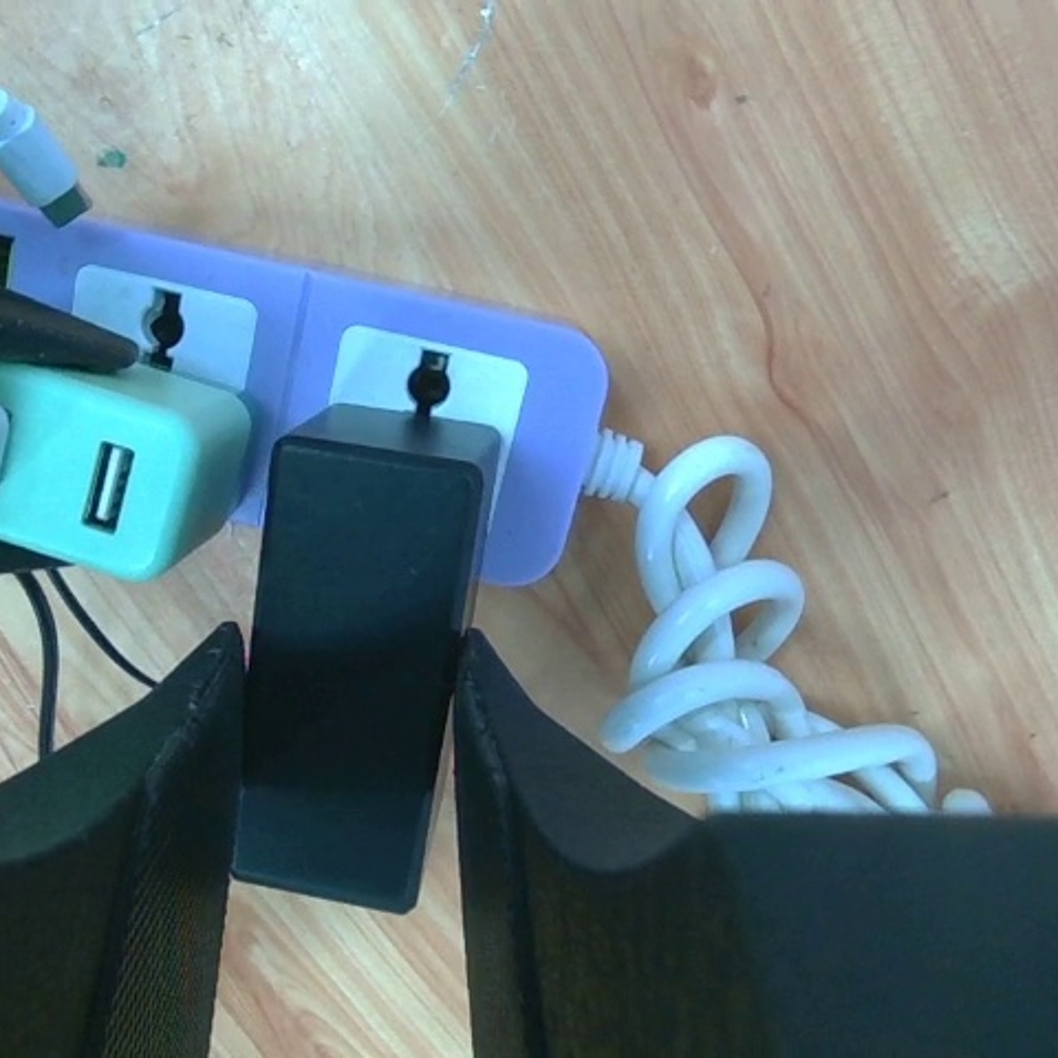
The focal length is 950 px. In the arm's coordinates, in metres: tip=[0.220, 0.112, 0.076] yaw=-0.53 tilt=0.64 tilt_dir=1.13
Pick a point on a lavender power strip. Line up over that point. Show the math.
Lavender power strip: pixel (336, 325)
Spot straight below the gripper: (350, 648)
Offset right in the picture: about -0.005 m
Offset up in the picture: about 0.049 m
Picture right, in the arm's axes = (cos(yaw), sin(yaw)) = (cos(-0.53), sin(-0.53)) = (0.863, -0.506)
Picture up, in the arm's axes = (-sin(yaw), cos(yaw)) = (0.506, 0.863)
Move = offset right * picture right + offset up * picture up = -0.005 * (0.863, -0.506) + 0.049 * (0.506, 0.863) = (0.020, 0.045) m
Target = tip + move = (0.220, 0.112) + (0.020, 0.045) = (0.240, 0.157) m
Length of the move = sqrt(0.020^2 + 0.045^2) = 0.049 m
Already lined up (within 0.02 m)? 0.049 >= 0.02, so no
